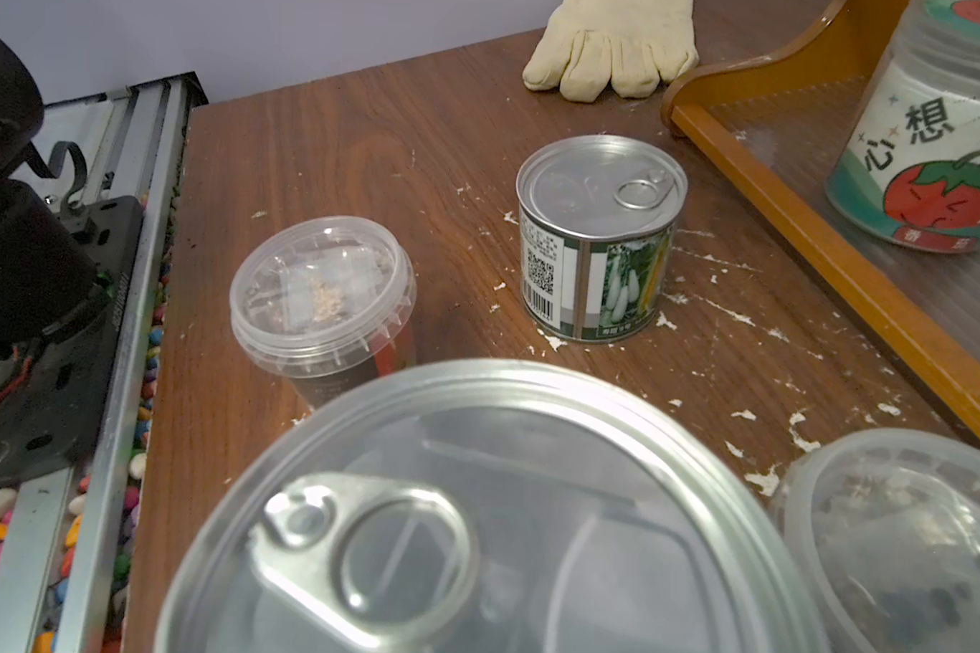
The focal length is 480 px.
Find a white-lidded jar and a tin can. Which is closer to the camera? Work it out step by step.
White-lidded jar: at (324, 289), depth: about 18.8 cm
Tin can: at (601, 187), depth: about 21.3 cm
Comparison: 18.8 < 21.3
Closer to the camera: white-lidded jar
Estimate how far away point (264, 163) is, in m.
0.375
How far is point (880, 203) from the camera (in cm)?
23.8
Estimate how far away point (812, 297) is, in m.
0.243
